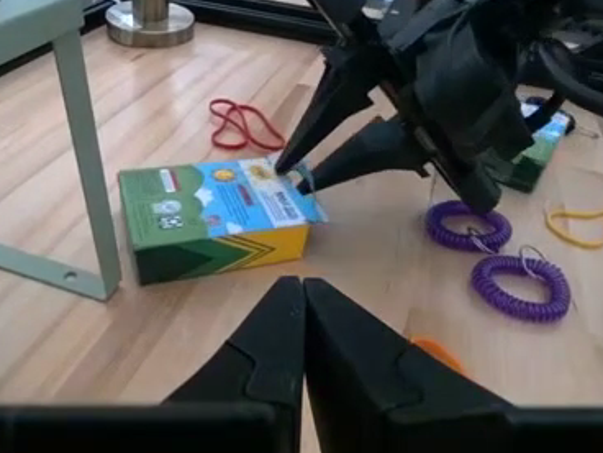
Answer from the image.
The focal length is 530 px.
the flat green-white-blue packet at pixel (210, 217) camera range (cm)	29.0
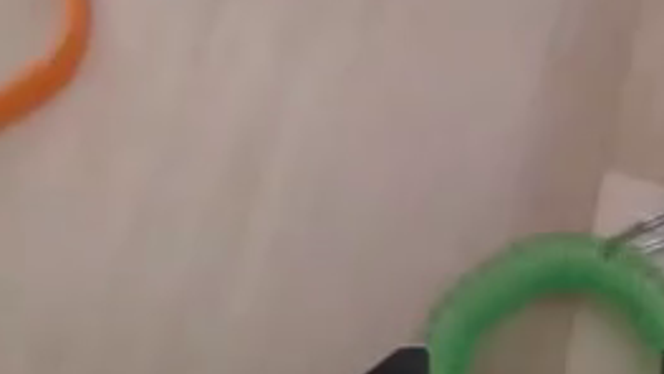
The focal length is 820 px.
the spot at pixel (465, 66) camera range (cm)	14.6
